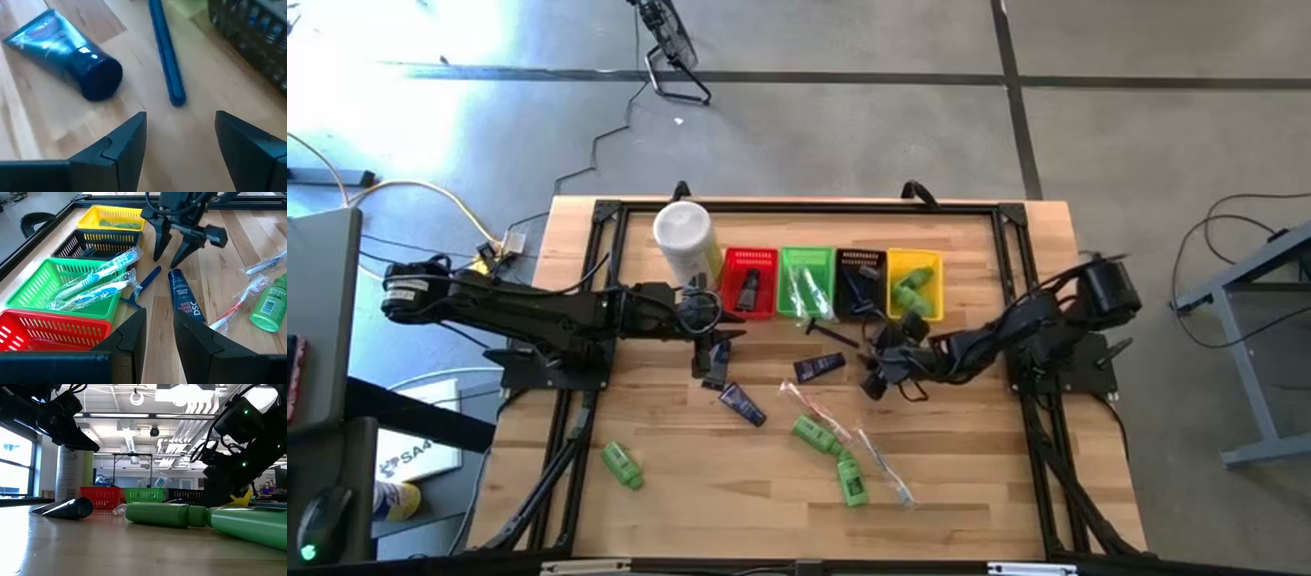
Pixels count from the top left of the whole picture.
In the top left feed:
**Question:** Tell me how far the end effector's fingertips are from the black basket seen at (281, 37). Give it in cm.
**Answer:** 6.2 cm from the fingertips.

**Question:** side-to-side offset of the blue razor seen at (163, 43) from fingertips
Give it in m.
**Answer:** From here, 0.012 m left.

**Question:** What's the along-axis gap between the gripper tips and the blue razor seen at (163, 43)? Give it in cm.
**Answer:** 3.5 cm in the pointing direction.

